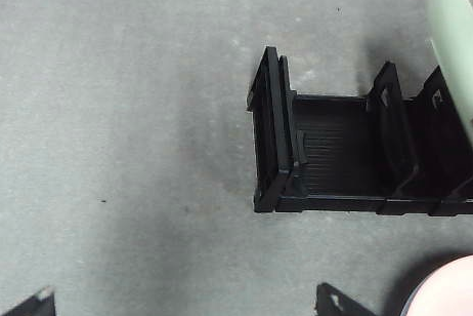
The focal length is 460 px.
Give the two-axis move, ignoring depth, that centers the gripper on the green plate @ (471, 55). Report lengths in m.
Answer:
That's 0.183 meters to the right and 0.045 meters up.
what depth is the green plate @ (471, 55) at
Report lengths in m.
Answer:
Depth: 0.302 meters.
